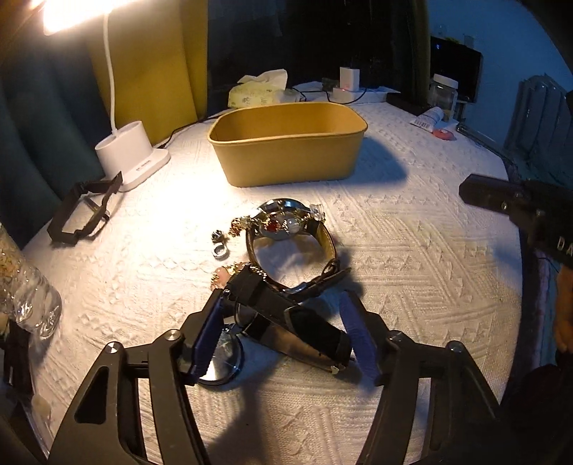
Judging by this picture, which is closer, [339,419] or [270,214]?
[339,419]

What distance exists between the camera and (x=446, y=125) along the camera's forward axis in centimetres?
34.3

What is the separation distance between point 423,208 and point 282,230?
14.7 centimetres

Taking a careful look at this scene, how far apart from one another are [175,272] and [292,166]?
14.1 centimetres

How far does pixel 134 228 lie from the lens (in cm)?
19.6

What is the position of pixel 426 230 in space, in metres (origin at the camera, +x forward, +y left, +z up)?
(0.169, -0.129, 0.003)

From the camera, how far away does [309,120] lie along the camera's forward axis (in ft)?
0.875

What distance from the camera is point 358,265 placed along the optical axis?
15.3cm

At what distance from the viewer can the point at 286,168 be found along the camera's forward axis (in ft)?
0.676

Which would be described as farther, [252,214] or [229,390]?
[252,214]

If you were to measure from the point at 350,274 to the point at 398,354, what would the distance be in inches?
3.48

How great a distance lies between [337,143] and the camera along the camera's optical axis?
0.185 m

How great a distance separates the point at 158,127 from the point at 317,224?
0.380m

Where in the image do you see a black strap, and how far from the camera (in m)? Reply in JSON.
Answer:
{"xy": [301, 322], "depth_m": 0.094}

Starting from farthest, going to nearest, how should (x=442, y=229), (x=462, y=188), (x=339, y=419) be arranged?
(x=442, y=229)
(x=462, y=188)
(x=339, y=419)

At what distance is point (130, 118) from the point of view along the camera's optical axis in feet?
0.932

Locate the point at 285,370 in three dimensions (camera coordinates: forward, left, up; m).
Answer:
(0.108, -0.001, -0.077)

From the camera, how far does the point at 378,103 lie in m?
0.423
